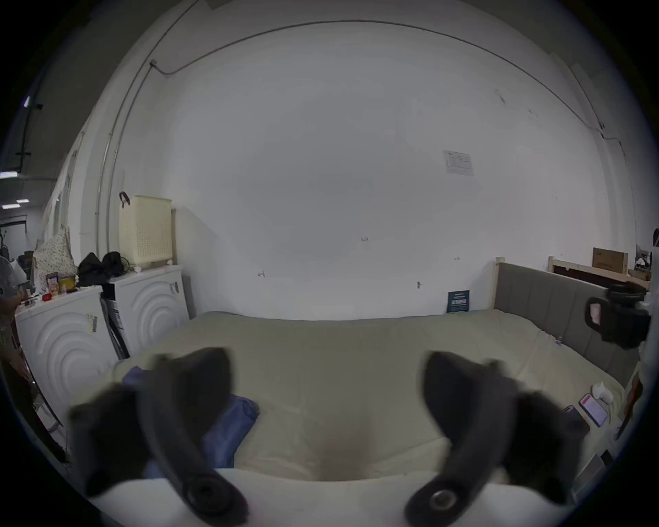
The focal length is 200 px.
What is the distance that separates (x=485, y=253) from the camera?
3.424 ft

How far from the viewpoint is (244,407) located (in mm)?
406

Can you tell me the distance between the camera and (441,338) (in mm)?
781

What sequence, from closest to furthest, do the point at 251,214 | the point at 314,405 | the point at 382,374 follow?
the point at 314,405 < the point at 382,374 < the point at 251,214

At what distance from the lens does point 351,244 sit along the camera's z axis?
110.9 centimetres

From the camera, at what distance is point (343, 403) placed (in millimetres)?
466

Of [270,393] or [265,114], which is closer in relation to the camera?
[270,393]

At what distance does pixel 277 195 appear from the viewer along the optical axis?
110.1 centimetres

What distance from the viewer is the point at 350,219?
3.577 feet

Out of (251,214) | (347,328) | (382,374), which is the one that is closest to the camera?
(382,374)

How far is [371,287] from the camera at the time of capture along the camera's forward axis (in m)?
1.13

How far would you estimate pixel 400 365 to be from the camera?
0.63 m

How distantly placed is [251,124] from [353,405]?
1.61 m

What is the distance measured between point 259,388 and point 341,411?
0.27 meters

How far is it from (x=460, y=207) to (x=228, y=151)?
5.223 ft

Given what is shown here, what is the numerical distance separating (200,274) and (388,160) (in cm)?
147.7

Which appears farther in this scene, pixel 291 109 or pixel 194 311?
pixel 194 311

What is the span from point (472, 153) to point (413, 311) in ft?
3.81

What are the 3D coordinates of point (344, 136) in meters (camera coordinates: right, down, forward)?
(0.086, -0.782, 1.020)

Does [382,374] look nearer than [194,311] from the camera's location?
Yes

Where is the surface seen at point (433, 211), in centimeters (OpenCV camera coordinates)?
(62.6, -32.0, 104.8)

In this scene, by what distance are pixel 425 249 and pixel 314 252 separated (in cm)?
66.9

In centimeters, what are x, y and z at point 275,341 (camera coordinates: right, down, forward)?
(-25.8, 36.4, 84.9)
